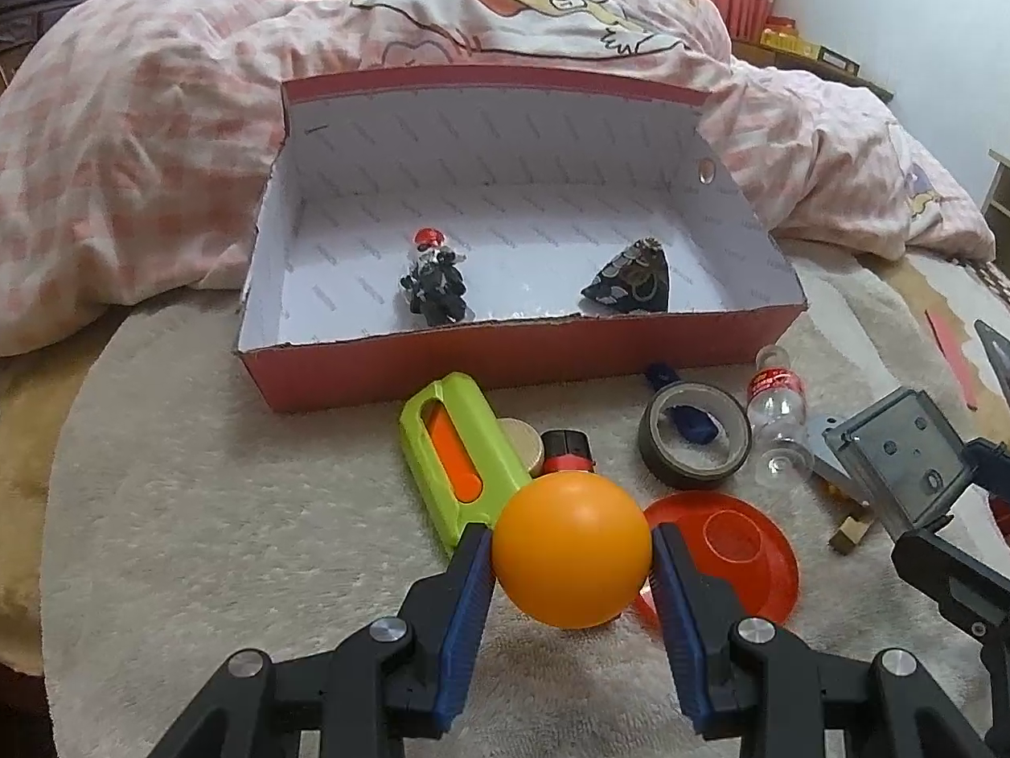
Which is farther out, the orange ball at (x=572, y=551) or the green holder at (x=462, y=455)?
My answer is the green holder.
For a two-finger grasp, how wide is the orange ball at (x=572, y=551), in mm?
37 mm
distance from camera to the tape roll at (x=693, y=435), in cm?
The camera is 22.6 cm from the tape roll at (x=693, y=435).
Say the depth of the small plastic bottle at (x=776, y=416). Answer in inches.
Approximately 8.5 in.
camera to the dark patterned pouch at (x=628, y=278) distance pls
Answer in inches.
That's 10.0 in.
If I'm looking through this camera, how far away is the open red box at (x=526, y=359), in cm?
21.7 cm.
